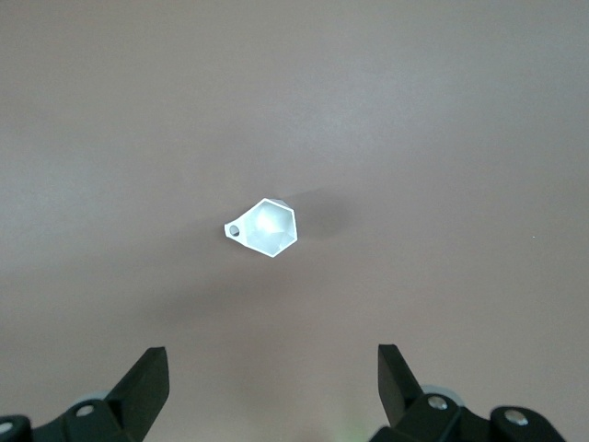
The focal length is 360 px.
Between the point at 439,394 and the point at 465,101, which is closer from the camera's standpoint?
the point at 439,394

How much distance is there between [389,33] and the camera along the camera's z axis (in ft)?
1.813

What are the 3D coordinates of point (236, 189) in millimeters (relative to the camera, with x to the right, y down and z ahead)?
(-101, -56, 604)

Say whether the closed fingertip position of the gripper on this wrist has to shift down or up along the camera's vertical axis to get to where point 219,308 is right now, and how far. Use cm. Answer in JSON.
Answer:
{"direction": "down", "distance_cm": 9.4}

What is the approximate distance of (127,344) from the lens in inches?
25.92

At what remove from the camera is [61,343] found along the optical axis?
662 mm

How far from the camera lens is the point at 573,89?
1.828 feet

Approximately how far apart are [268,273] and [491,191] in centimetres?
40.2

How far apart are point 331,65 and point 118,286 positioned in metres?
0.531

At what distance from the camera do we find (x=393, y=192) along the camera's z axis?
596 millimetres

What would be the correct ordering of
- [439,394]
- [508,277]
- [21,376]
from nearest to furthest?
[439,394] < [508,277] < [21,376]

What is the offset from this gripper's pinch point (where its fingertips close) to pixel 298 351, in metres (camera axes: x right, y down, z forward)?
(0.014, 0.176, 0.486)

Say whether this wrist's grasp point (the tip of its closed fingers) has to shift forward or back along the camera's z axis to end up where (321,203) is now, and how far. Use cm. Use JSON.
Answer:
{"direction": "forward", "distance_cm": 43.9}

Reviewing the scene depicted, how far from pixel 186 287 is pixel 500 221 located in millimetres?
555

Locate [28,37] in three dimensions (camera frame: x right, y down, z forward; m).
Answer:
(-0.435, -0.299, 0.572)

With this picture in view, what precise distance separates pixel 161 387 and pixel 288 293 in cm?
49.6

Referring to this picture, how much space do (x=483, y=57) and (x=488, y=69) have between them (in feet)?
0.065

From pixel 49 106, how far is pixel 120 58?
0.147 m

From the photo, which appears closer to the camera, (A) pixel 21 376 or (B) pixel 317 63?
(B) pixel 317 63

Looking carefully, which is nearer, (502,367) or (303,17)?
(303,17)

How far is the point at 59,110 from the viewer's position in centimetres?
58.9

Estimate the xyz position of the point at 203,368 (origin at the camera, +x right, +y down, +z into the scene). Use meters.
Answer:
(-0.174, 0.273, 0.662)

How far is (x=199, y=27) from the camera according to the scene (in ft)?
1.838

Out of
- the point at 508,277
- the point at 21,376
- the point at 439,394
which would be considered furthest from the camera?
the point at 21,376

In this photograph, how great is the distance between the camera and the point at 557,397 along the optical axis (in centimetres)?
64.9

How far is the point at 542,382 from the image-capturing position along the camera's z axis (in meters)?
0.645

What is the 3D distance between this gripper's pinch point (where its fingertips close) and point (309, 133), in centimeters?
46.8
